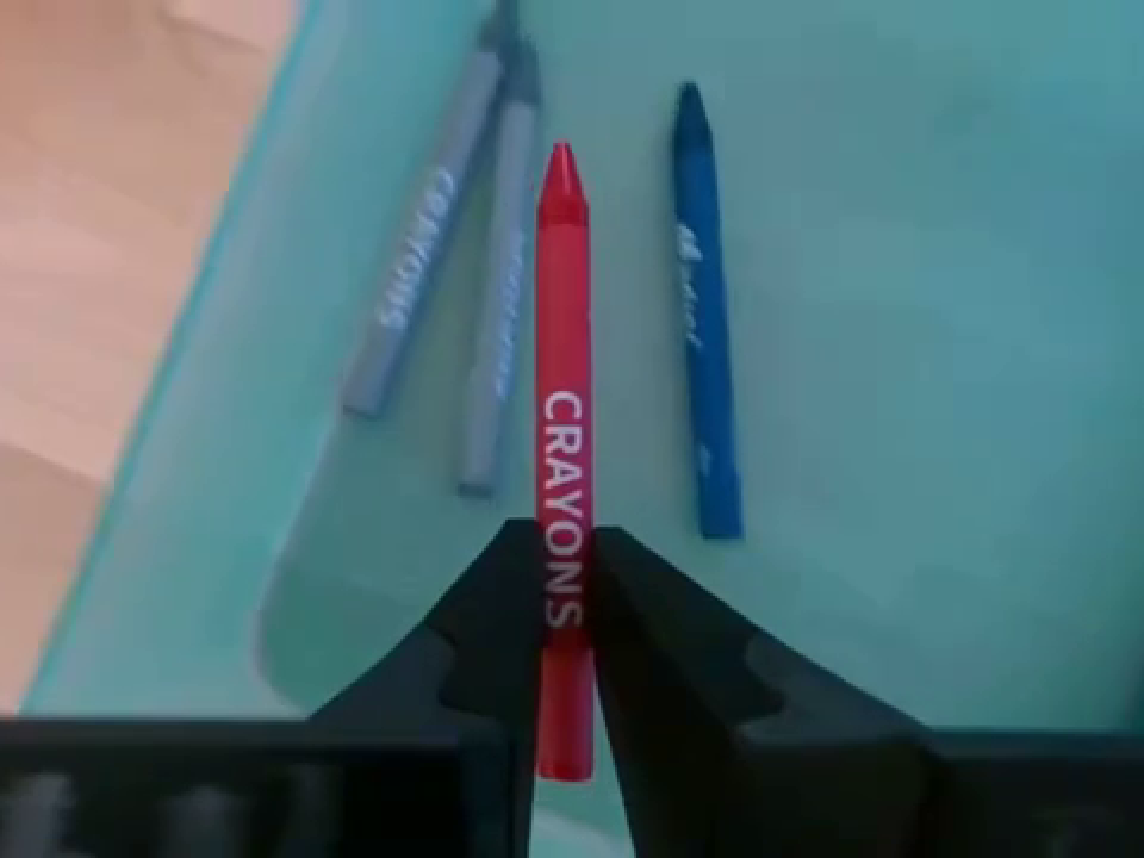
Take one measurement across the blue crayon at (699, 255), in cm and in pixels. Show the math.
Physical span ≈ 9.2 cm
Edge pixels: (687, 84), (721, 538)
Span in the image = √((721 - 687)² + (538 - 84)²) = 455 px
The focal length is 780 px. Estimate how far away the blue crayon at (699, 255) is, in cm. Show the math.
Distance from the camera = focal length × physical span / span in the image = 780 × 9.2 / 455 = 15.8 cm
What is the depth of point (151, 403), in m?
0.161
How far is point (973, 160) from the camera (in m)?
0.154
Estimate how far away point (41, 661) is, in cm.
16.1
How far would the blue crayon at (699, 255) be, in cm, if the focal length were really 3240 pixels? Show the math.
Distance from the camera = focal length × physical span / span in the image = 3240 × 9.2 / 455 = 65.5 cm
